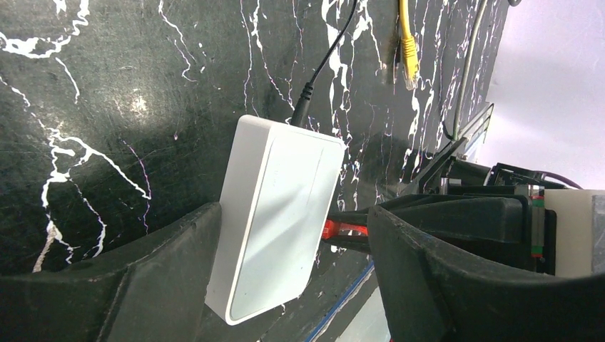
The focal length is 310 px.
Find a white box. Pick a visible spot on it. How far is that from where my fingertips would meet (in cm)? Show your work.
Where the fingertips would meet: pixel (292, 210), depth ≈ 14.9 cm
White box: pixel (284, 164), depth ≈ 14.5 cm
Ahead = object depth − fingertip depth = 14.5 − 14.9 = -0.4 cm
Right of the fingertips ≈ -0.4 cm
Down from the fingertips ≈ -2.2 cm
Distance = √(ahead² + right² + down²) = √((-0.4)² + (-0.4)² + (-2.2)²) = 2.3 cm
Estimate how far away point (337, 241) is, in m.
0.22
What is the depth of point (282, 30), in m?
0.15
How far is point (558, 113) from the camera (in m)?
0.59
